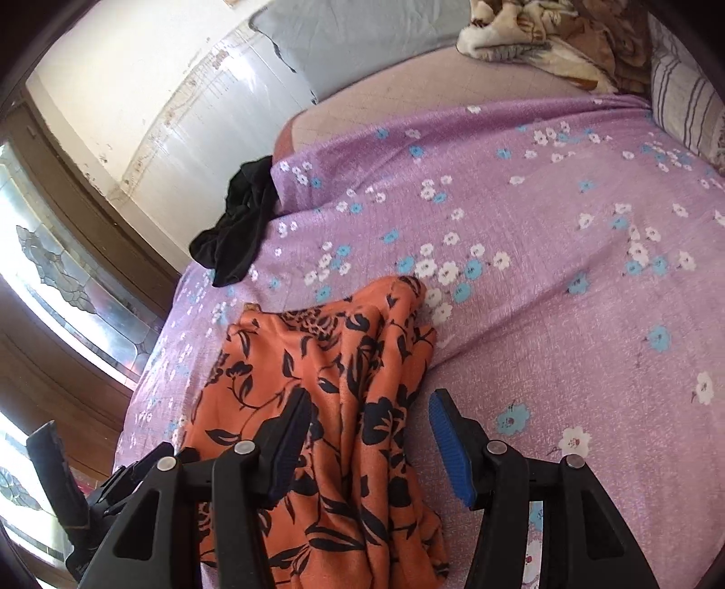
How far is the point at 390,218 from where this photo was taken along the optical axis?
0.37 meters

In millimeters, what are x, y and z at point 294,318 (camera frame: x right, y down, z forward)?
(-69, -1, 259)

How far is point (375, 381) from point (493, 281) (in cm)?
14.4

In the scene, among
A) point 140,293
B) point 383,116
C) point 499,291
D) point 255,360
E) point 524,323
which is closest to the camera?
point 524,323

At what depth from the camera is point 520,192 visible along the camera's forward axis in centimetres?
27.5

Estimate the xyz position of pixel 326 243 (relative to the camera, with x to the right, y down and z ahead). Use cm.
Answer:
(-6.5, -11.8, 42.1)

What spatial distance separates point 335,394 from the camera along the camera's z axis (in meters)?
0.17

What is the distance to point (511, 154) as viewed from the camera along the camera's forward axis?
324mm

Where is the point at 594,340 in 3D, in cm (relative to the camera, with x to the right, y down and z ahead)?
(16.2, 1.5, 15.0)

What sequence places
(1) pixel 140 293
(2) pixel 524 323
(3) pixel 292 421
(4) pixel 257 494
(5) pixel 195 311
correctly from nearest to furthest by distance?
1. (4) pixel 257 494
2. (3) pixel 292 421
3. (2) pixel 524 323
4. (5) pixel 195 311
5. (1) pixel 140 293

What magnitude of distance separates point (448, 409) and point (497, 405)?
3.82 inches

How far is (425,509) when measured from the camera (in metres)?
0.13

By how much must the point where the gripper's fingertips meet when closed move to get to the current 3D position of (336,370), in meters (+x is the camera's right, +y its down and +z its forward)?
(-0.022, -0.002, 0.056)

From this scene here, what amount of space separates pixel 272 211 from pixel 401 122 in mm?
346

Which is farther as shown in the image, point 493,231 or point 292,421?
point 493,231

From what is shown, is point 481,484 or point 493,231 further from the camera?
point 493,231

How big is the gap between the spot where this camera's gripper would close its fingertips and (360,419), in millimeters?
37

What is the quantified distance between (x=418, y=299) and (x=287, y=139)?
0.53 metres

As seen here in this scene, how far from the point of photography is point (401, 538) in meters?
0.11

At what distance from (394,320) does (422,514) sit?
0.13 metres

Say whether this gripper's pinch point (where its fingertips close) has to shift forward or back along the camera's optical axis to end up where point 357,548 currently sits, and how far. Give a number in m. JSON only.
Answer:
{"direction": "back", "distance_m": 0.022}

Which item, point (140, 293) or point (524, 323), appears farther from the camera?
point (140, 293)

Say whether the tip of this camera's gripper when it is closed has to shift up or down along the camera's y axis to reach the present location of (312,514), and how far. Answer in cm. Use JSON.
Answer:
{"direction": "down", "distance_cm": 7.1}

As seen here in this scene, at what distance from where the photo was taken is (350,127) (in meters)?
0.43

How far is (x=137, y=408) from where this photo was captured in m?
0.48

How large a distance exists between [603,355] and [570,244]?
4.58 inches

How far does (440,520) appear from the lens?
0.410 feet
